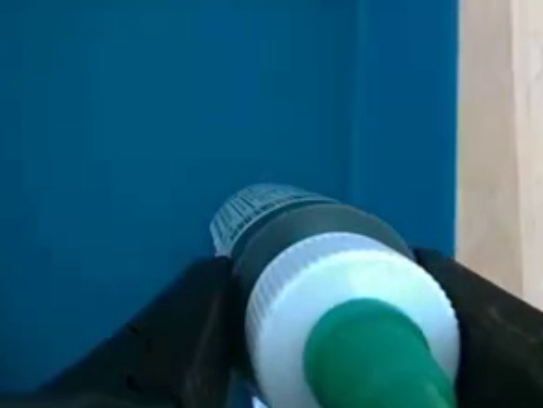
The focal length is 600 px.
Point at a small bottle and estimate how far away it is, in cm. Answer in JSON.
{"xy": [353, 318], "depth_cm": 7.0}
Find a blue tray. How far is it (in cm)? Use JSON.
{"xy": [56, 30], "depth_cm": 21.3}
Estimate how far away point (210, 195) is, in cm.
21.3
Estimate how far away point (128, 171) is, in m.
0.210
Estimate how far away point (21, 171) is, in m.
0.205
